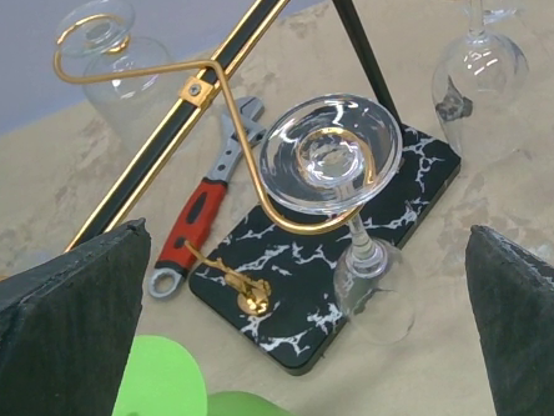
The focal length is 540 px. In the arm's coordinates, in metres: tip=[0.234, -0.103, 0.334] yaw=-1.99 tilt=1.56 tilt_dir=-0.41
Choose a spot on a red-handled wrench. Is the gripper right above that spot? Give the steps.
Red-handled wrench: at (175, 261)
Spot straight below the gripper: below the image
Gap right in the image ≈ -0.191 m
Gap up in the image ≈ 0.173 m
Image right, in the arm's axes = (cos(yaw), sin(yaw)) = (cos(-1.99), sin(-1.99)) = (-0.407, -0.913)
Image up, in the arm's axes = (-sin(yaw), cos(yaw)) = (0.913, -0.407)
Move = gap right · image right + gap up · image up = -0.191 · (-0.407, -0.913) + 0.173 · (0.913, -0.407) = (0.236, 0.104) m
Goal = tip + move = (0.234, -0.103) + (0.236, 0.104) = (0.470, 0.001) m
Distance to move = √(0.236² + 0.104²) = 0.258 m
Lined up (within 0.02 m)? 0.258 ≥ 0.02, so no
